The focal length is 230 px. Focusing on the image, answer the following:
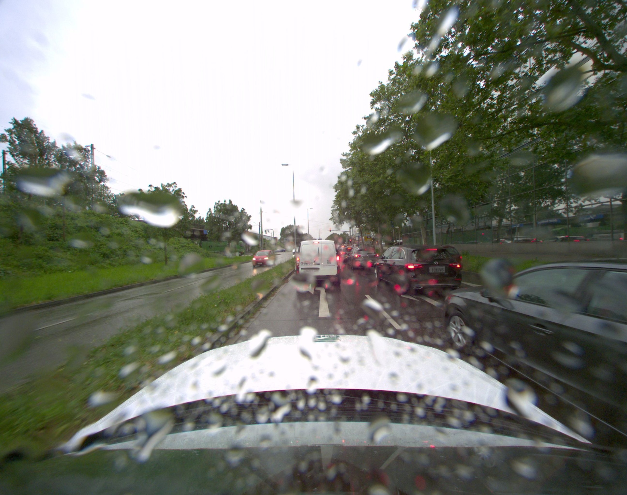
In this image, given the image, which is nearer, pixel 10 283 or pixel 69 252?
pixel 10 283

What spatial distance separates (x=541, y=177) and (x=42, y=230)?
45768 millimetres

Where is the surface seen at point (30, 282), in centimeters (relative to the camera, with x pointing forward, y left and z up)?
(1086, 1331, -169)

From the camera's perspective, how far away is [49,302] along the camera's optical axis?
835 centimetres

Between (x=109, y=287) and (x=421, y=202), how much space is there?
2110 centimetres

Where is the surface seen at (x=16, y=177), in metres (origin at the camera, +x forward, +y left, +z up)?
(15.28, 19.63, 4.40)

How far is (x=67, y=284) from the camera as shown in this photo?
1059 cm

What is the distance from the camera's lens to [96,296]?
33.1ft

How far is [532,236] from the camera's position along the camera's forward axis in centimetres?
2041

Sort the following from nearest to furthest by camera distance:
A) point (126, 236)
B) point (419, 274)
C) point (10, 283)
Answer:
point (419, 274)
point (10, 283)
point (126, 236)

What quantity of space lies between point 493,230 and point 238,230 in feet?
104

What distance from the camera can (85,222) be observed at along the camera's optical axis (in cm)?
2337

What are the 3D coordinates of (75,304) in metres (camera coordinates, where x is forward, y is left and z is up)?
(9.34, 9.67, -2.29)

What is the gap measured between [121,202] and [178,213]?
6881 cm

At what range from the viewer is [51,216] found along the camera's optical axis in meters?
21.7

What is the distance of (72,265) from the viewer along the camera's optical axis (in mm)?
15799

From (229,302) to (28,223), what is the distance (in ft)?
67.8

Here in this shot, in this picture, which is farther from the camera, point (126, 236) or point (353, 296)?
point (126, 236)

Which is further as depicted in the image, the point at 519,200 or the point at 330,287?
the point at 519,200

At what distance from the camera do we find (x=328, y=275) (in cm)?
879

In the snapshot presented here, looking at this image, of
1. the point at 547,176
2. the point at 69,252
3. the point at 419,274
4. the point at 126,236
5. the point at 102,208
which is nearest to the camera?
the point at 419,274

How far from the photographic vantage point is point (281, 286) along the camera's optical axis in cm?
916

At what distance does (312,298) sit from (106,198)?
89482 mm
